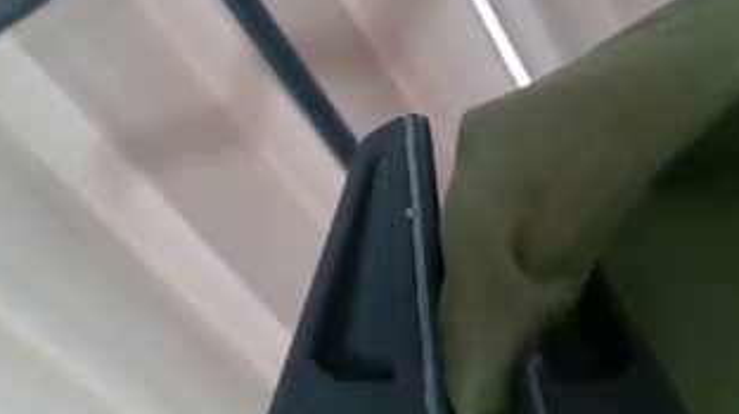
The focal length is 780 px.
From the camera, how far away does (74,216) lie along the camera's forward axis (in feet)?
2.83

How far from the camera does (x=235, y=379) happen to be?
3.490ft

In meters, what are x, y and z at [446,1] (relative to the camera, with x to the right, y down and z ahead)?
(0.072, -0.201, 0.743)

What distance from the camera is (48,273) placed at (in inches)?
34.40

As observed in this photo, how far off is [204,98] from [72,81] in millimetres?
131

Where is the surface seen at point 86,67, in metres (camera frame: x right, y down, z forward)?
(-0.287, -0.141, 0.772)

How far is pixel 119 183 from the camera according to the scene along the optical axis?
0.86m

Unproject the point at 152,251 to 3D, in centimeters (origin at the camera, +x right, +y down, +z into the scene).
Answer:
(-26.3, 5.3, 92.7)

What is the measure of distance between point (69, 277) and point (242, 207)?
0.21 meters

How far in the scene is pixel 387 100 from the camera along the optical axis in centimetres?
79.4

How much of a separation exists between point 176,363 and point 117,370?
0.08 metres

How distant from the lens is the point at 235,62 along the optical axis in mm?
770

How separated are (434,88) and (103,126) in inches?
13.87

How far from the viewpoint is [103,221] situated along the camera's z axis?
880 millimetres

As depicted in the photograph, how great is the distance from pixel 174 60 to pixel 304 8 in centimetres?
14.5

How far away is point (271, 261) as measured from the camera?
0.94m

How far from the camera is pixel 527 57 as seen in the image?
78.3 cm

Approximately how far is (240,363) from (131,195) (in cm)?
30.0
